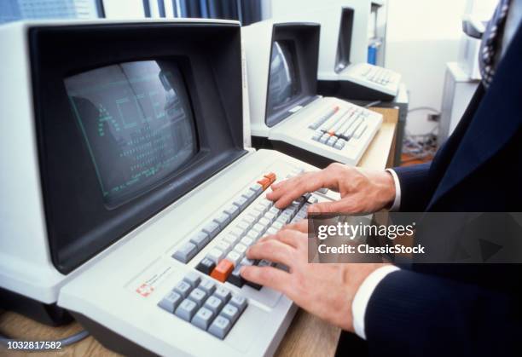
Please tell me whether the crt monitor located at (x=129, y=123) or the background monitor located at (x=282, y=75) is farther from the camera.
That's the background monitor.
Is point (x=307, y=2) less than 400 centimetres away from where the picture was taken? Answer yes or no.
yes
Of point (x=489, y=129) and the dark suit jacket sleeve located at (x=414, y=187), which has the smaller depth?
Point (x=489, y=129) is in front.
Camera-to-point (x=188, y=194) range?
About 85.0 centimetres.
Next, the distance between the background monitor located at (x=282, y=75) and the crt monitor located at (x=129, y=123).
It comes to 64.6 centimetres.
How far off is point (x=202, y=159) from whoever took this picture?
It's 93.8 centimetres away.
